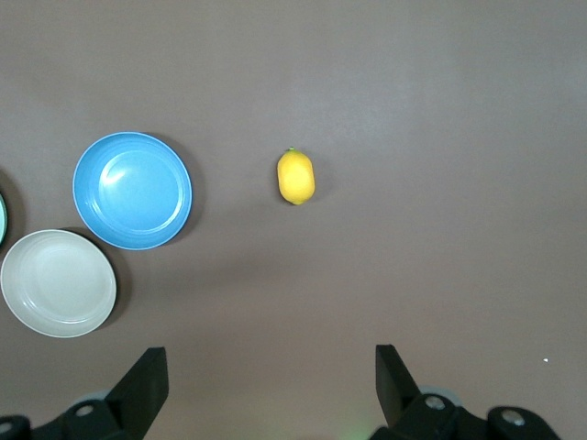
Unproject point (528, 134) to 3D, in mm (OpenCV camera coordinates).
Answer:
(401, -150, 605)

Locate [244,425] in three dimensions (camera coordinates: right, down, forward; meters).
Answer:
(-0.102, 0.407, 0.701)

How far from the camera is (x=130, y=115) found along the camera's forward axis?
0.594 meters

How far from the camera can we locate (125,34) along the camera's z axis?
57.2 cm

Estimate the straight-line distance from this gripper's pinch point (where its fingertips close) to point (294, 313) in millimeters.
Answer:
508

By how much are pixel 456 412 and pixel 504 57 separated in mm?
656

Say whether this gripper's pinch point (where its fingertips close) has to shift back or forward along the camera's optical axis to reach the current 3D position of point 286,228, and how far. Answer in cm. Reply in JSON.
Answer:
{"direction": "forward", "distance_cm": 46.7}

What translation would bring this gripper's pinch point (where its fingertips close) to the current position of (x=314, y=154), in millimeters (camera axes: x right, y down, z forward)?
(42, -175, 445)

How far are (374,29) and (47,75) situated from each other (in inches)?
21.44

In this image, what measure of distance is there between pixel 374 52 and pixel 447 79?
0.130 metres

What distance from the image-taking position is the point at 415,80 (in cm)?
58.8

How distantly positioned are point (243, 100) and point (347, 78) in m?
0.176

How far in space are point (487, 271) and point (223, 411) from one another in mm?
571

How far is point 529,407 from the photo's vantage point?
69.9cm

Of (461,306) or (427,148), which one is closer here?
(427,148)

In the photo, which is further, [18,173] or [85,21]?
[18,173]

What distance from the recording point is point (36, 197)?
2.023 ft

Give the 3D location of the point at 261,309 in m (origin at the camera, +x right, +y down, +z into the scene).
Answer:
(-0.062, 0.163, 0.657)

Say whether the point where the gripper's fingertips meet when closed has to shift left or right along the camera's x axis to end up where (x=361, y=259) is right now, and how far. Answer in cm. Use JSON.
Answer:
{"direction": "right", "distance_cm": 13.0}

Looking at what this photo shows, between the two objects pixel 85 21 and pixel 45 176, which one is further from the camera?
pixel 45 176

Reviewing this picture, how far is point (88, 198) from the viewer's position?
60.0cm

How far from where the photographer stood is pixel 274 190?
61.9 cm

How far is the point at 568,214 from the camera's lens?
0.630m

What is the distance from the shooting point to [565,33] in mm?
577

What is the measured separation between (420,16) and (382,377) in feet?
1.995
